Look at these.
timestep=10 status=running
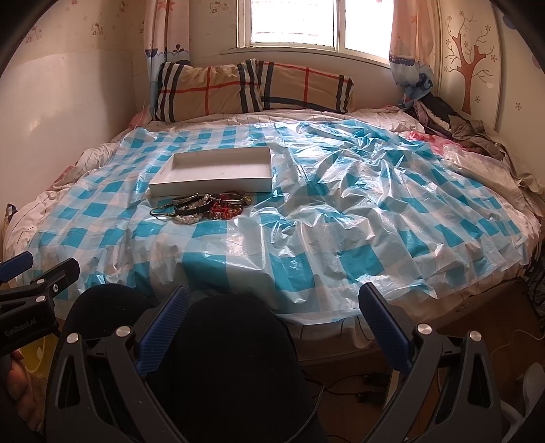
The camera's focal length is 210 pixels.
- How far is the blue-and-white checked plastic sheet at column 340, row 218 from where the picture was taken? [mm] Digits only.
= 349
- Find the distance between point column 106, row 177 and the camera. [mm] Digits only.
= 525
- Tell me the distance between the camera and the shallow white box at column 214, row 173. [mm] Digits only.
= 516
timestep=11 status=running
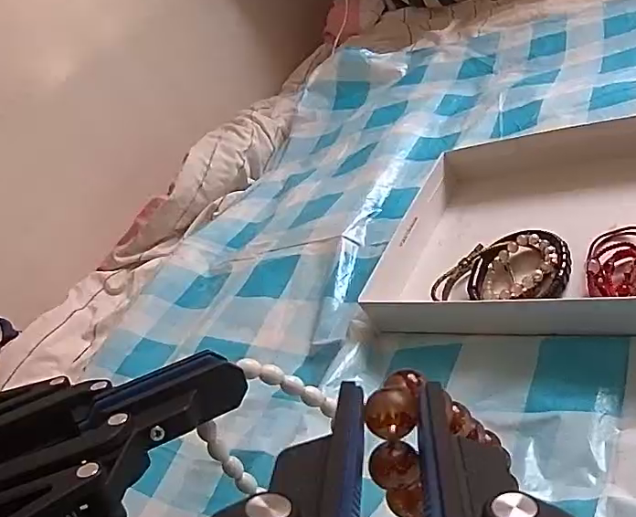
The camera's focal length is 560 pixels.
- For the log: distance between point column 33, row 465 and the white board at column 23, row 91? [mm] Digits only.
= 893
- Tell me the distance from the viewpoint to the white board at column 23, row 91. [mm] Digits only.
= 849
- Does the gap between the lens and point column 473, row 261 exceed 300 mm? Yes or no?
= yes
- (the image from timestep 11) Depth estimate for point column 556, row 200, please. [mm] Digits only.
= 415
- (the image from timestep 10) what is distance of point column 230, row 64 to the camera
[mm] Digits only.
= 991
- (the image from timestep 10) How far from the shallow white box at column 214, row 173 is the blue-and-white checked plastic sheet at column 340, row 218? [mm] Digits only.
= 339
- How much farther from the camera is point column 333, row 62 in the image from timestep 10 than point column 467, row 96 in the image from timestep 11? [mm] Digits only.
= 283
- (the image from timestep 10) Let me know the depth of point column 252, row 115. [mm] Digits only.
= 974
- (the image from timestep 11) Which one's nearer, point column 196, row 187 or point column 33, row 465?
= point column 33, row 465
